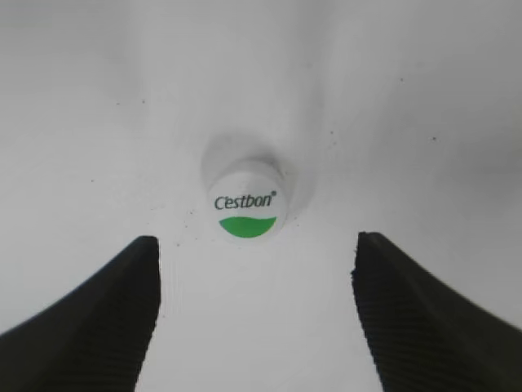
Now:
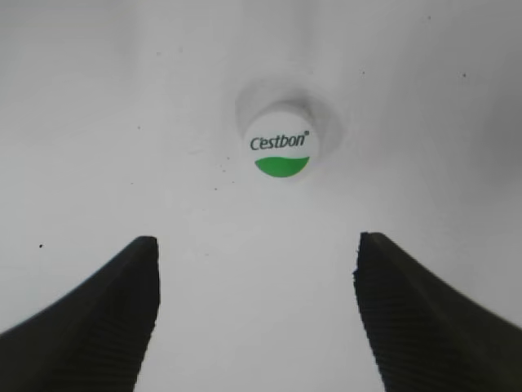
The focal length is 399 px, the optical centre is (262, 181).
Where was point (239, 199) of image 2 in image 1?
[203, 256]
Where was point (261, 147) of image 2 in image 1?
[226, 206]
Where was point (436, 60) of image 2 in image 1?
[404, 120]
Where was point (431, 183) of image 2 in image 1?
[401, 242]
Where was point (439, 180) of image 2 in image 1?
[409, 238]
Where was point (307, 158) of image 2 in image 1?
[275, 217]
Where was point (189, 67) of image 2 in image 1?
[150, 121]
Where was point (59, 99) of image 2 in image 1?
[9, 150]
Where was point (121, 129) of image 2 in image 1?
[77, 183]
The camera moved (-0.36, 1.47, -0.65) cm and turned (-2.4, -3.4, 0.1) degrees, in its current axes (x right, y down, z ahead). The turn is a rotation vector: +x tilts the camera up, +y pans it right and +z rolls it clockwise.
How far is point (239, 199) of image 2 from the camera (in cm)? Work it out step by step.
Same point in image 1: (203, 256)
Lens distortion: small
With the camera's turn undone = (203, 256) rotated by (2.4, 3.4, -0.1) degrees = (227, 238)
Parallax in y = 238 - 199 = 39 px
Pixels from centre = 238 - 181 = 57 px
Depth = (focal length * move down - pixels from centre * move ahead) / parallax = (399 * 1.47 - 57 * (-0.65)) / 39 = (586.53 - (-37.05)) / 39 = 623.58 / 39 = 16.0 cm
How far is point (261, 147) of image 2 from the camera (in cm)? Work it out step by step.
Same point in image 1: (226, 206)
Lens distortion: small
With the camera's turn undone = (226, 206) rotated by (2.4, 3.4, -0.1) degrees = (250, 189)
Parallax in y = 189 - 147 = 42 px
Pixels from centre = 189 - 181 = 8 px
Depth = (focal length * move down - pixels from centre * move ahead) / parallax = (399 * 1.47 - 8 * (-0.65)) / 42 = (586.53 - (-5.2)) / 42 = 591.73 / 42 = 14.1 cm
